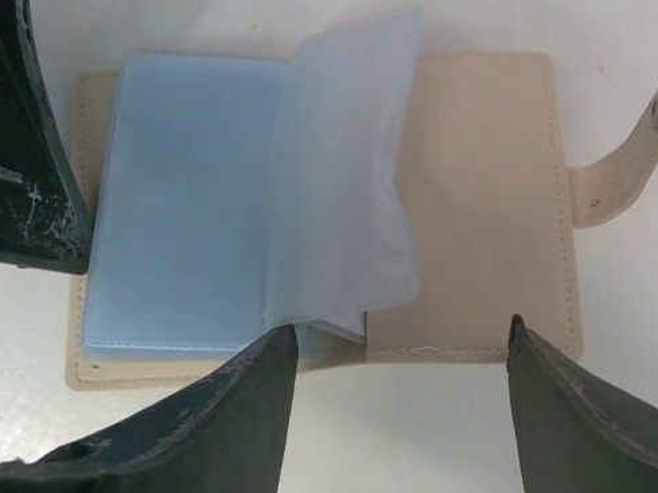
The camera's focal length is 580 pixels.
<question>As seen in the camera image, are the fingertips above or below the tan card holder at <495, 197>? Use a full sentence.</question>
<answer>The fingertips appear below the tan card holder at <495, 197> in the camera image.</answer>
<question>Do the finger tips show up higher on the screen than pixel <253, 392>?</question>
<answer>Yes.</answer>
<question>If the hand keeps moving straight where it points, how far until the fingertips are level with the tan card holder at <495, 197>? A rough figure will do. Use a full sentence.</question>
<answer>Looking down the gripper's axis, the fingertips are behind the tan card holder at <495, 197> by 5 cm.</answer>
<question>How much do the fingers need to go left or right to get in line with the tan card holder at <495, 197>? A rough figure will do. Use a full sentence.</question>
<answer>The left-right offset of the tan card holder at <495, 197> with respect to the end effector is 3 cm right.</answer>
